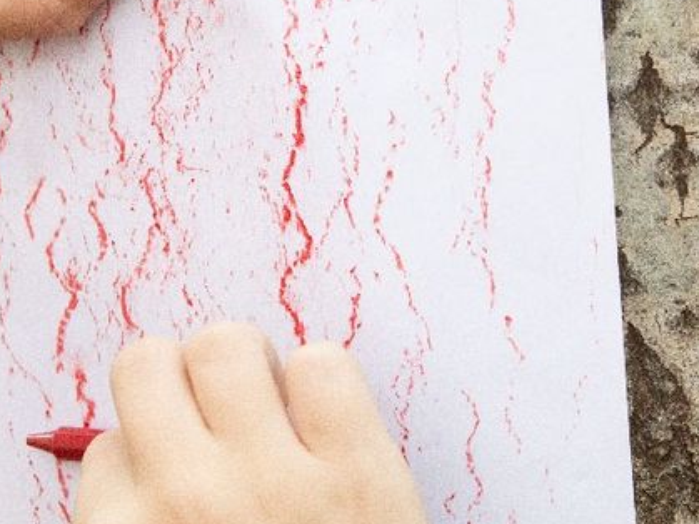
What does the red crayon at [65, 441] measure across (millimeters)? No need to be exact.
=> ~8 mm
